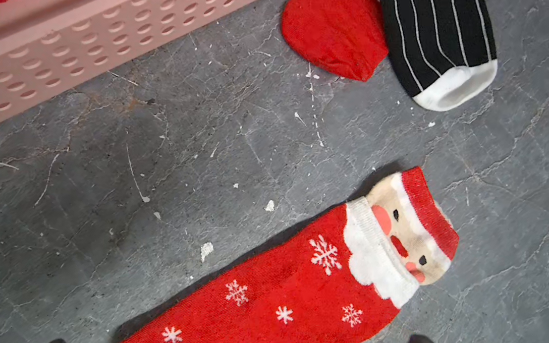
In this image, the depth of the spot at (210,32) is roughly 23.9 centimetres.
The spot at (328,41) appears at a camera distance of 25.4 centimetres.
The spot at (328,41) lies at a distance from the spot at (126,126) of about 15.5 centimetres.
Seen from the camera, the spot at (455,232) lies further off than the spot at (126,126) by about 6.1 centimetres.
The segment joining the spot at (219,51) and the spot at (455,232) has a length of 21.9 centimetres.
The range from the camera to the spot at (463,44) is 28.0 centimetres.
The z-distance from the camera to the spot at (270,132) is 24.3 centimetres.
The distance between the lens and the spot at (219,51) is 23.9 centimetres.
